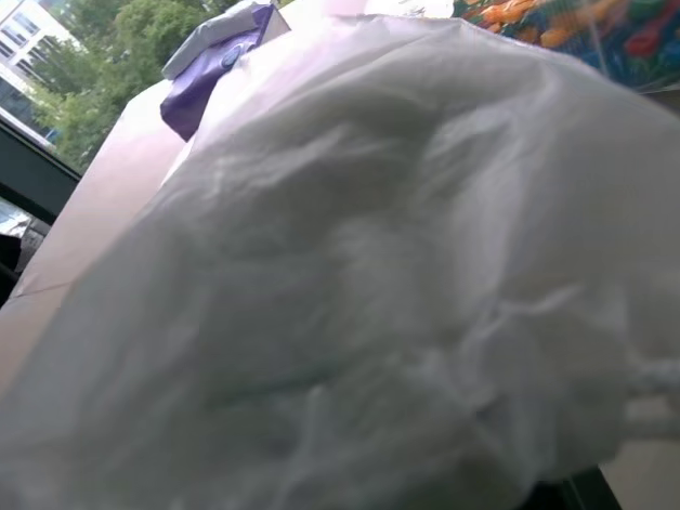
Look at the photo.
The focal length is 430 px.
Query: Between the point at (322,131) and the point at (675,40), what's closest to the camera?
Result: the point at (322,131)
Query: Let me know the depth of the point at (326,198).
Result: 63 mm
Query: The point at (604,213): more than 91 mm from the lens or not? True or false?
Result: false
